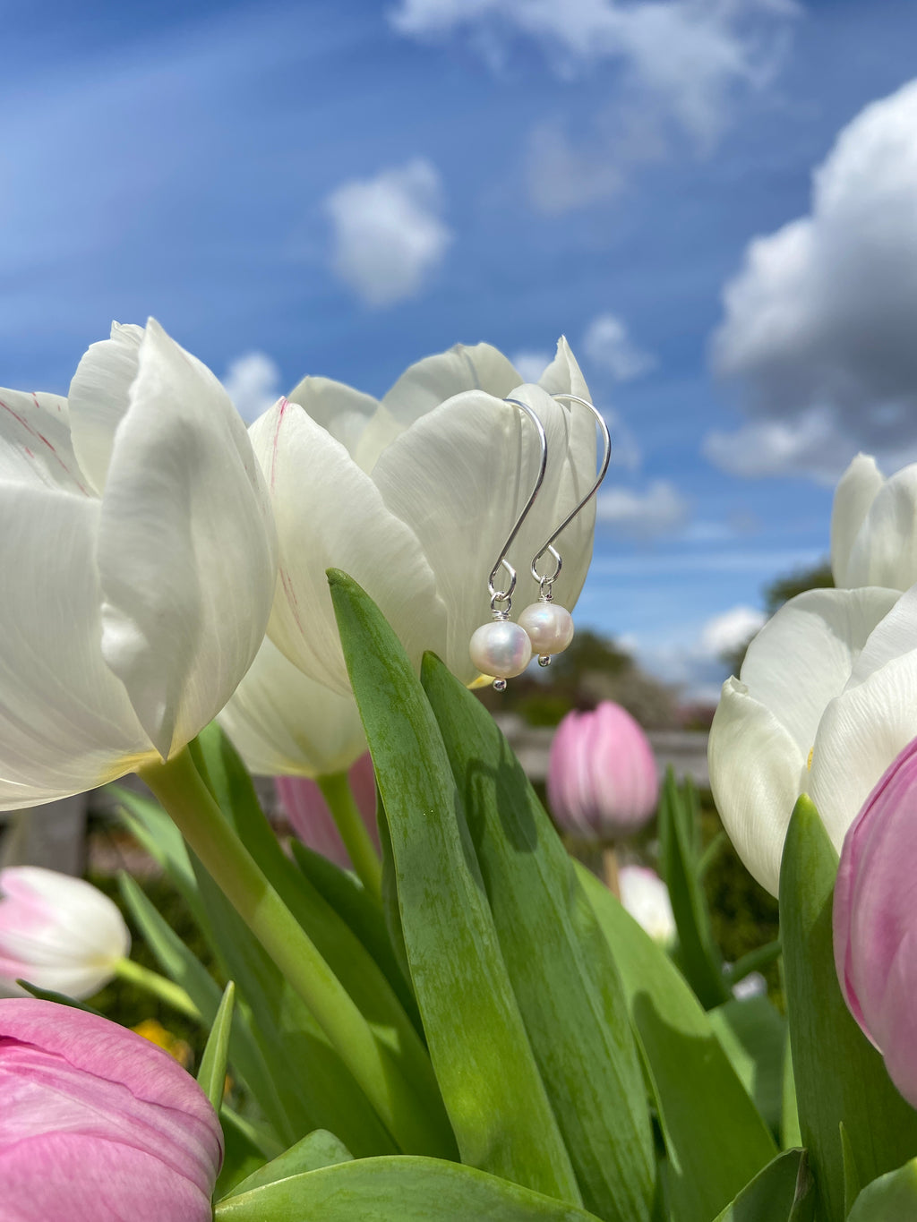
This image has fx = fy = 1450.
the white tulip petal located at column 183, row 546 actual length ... 0.049 m.
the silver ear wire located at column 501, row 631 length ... 0.038 m.
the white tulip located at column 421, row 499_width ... 0.048 m.
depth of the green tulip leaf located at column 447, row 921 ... 0.175 m.
